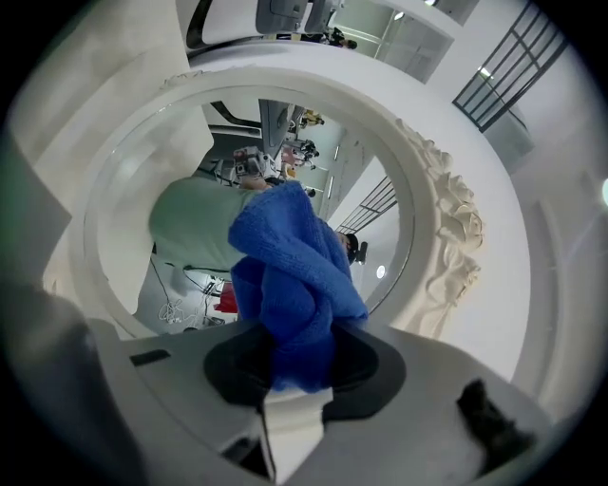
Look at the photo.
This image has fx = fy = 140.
[request] Any idea how far the cloth near (291, 276) is from the spot at pixel (205, 191)?
[reply] 0.687 m
[request] Can you tell how far the cloth near (291, 276) is from the camera?
[reply] 0.079 m
[request] Compare the depth of the spot at pixel (426, 223) and the spot at pixel (312, 334). Which is farther?
[reply] The spot at pixel (426, 223)
[request] What's the depth to the spot at pixel (279, 263)?
[reply] 0.077 m
[request] In this image, which is closer: the spot at pixel (256, 328) or the spot at pixel (228, 258)?
[reply] The spot at pixel (256, 328)
[request] If I'm looking through this camera, how far away is the spot at pixel (205, 191)?
[reply] 0.544 m
